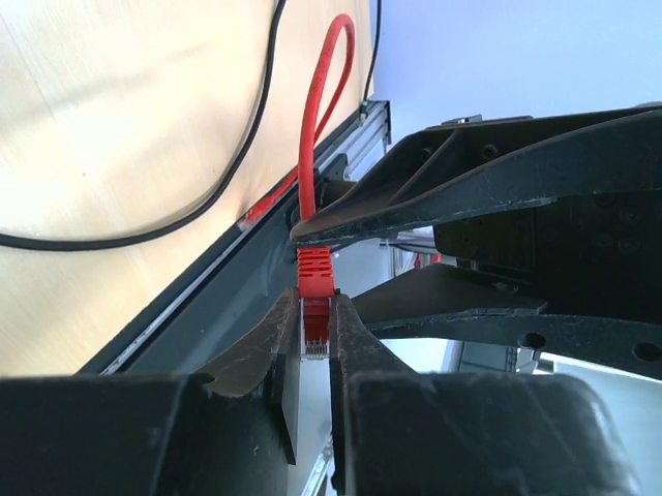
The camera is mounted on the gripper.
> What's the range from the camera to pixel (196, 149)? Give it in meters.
It's 0.351 meters away.
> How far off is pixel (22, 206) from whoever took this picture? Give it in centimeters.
22.9 centimeters, roughly.
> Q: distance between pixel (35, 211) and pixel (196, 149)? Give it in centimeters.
About 14.4 centimeters apart.
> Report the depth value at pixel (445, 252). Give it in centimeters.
I'd estimate 19.6 centimeters.
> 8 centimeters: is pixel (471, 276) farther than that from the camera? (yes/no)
Yes
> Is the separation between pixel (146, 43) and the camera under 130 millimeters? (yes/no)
No
